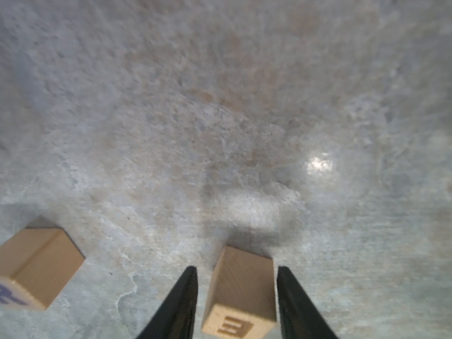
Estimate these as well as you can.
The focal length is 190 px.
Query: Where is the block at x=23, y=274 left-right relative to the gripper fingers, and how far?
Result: 4.3in to the left
